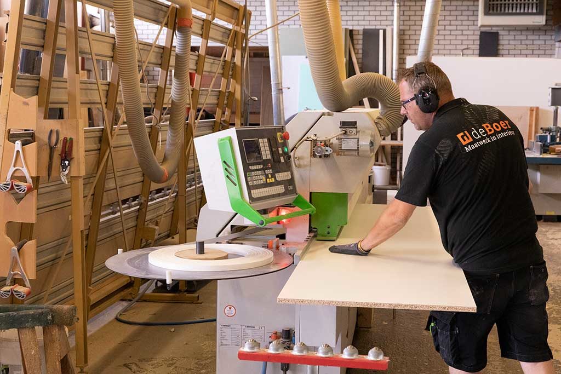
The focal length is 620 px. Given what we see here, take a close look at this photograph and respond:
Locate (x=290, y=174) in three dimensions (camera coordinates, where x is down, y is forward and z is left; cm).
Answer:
(-5, 250, -4)

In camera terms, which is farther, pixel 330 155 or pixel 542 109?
pixel 542 109

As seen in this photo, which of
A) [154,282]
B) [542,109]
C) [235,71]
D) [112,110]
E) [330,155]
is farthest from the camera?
[542,109]

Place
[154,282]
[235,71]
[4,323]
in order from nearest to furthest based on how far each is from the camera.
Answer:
[4,323] → [154,282] → [235,71]

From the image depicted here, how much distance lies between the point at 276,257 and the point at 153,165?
137 cm

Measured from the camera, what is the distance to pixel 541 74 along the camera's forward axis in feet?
27.7

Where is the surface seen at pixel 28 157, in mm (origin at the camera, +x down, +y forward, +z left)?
(-118, 2512, 1020)

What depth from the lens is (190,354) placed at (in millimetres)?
3516

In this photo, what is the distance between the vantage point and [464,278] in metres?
2.11

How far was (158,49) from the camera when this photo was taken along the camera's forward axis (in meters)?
4.22

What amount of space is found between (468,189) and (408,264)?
370mm

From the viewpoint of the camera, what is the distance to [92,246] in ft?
12.3

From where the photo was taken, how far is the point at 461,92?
866cm

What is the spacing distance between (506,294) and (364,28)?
27.3 feet

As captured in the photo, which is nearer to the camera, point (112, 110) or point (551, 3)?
point (112, 110)

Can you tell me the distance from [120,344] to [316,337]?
1.84 meters

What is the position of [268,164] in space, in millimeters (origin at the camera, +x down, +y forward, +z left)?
(-88, 2369, 47)

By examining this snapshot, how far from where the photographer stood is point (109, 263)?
217 cm

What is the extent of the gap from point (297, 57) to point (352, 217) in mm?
6476

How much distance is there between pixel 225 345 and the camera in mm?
2697

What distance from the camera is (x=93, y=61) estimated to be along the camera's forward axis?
3266 millimetres

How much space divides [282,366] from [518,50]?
8.68m

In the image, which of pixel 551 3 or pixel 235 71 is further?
pixel 551 3
